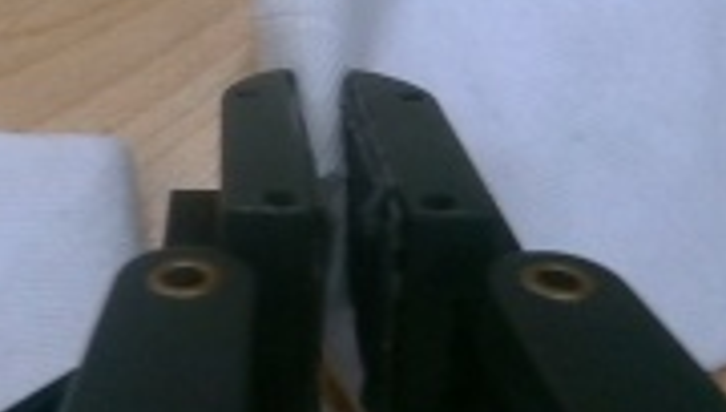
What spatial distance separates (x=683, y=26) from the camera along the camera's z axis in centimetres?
12.1

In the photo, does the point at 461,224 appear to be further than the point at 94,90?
No

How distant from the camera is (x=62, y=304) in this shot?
0.297ft

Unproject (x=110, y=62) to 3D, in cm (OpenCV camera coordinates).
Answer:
(-3.6, -2.1, 12.2)

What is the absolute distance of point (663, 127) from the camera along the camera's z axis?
113 millimetres

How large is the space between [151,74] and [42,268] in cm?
4.0

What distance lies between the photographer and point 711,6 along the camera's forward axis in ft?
0.403

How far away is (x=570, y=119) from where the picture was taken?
0.366 ft

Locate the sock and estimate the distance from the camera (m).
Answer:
(719, 30), 0.121 m

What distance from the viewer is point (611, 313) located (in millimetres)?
74

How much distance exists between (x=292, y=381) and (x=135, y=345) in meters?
0.021

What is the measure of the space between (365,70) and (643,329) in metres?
0.051

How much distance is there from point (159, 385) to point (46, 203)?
47 millimetres

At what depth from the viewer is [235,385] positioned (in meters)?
0.063

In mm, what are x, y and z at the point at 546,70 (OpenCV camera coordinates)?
(23, -17, 115)

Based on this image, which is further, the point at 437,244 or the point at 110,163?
the point at 110,163

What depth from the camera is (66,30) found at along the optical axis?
0.123 m
